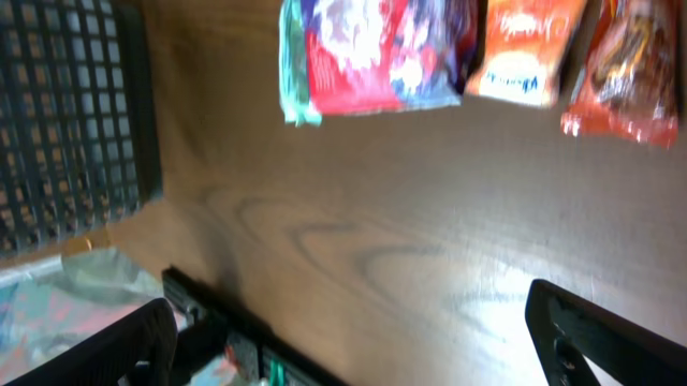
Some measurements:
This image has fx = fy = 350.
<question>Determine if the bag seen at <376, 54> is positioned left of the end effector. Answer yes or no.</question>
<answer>no</answer>
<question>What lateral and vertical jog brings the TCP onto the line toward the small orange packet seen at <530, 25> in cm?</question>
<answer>right by 10.1 centimeters, up by 7.6 centimeters</answer>
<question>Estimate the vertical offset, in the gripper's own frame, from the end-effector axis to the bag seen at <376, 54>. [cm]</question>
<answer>up by 5.9 centimeters</answer>
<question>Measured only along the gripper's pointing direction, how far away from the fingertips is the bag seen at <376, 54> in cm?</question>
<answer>16.3 centimeters</answer>
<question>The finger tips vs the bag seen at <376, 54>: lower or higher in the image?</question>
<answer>lower</answer>
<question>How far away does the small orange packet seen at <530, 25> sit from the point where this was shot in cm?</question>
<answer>18.5 centimeters</answer>
